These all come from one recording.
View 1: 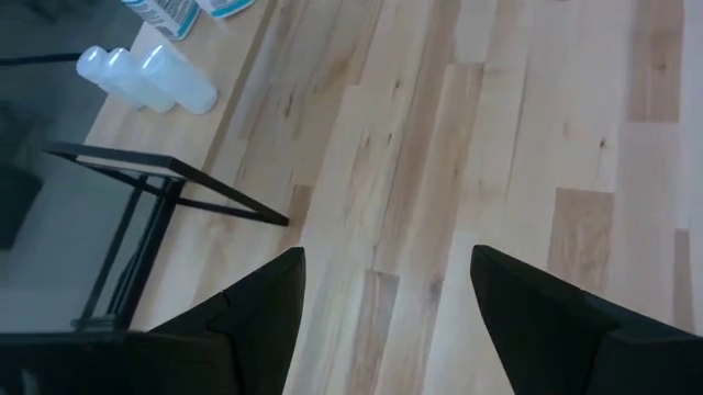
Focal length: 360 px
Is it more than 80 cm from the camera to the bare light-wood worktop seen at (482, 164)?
nope
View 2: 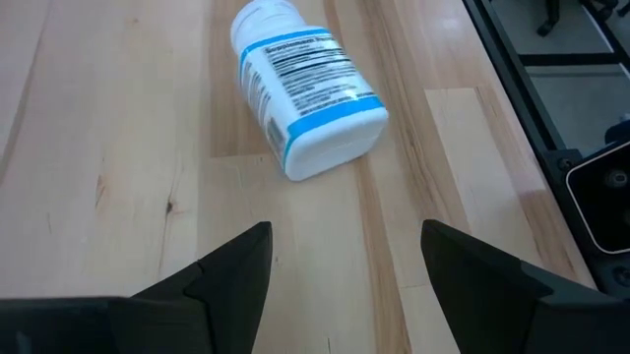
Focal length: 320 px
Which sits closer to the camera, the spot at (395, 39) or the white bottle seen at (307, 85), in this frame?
That would be the white bottle seen at (307, 85).
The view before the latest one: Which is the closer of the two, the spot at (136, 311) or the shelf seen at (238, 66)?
The shelf seen at (238, 66) is the nearer one.
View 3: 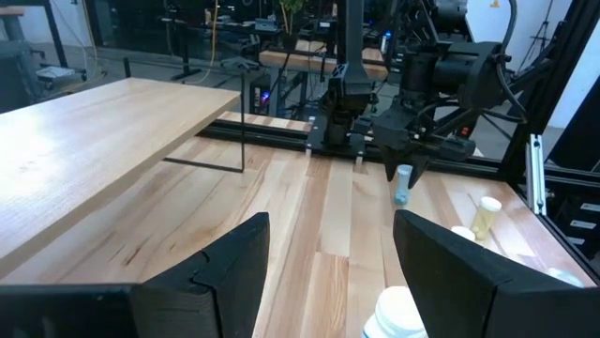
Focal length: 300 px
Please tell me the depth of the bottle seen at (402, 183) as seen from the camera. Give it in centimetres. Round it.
Looks like 50 cm.
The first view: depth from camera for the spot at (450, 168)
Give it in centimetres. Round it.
It's about 38 cm away.
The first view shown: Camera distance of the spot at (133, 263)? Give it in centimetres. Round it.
Close to 50 cm.
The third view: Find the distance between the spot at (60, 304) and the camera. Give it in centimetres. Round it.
It's roughly 4 cm from the lens.
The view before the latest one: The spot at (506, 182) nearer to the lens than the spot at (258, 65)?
nope
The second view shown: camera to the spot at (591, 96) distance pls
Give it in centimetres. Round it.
About 124 cm from the camera.
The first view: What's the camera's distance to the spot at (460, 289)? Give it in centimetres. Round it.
I'd estimate 34 cm.
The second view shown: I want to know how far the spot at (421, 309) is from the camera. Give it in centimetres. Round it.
Roughly 14 cm from the viewpoint.
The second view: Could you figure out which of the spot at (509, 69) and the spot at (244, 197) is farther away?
the spot at (509, 69)
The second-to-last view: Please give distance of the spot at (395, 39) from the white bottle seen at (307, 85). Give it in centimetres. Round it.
Around 11 cm, point to point.
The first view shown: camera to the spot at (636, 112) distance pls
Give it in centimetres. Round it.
Roughly 33 cm from the viewpoint.
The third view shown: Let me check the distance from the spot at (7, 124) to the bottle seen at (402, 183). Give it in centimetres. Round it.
The distance is about 50 cm.
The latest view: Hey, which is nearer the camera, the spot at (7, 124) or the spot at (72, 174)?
Pretty sure it's the spot at (72, 174).
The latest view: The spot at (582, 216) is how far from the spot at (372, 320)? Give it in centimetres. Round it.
64 cm
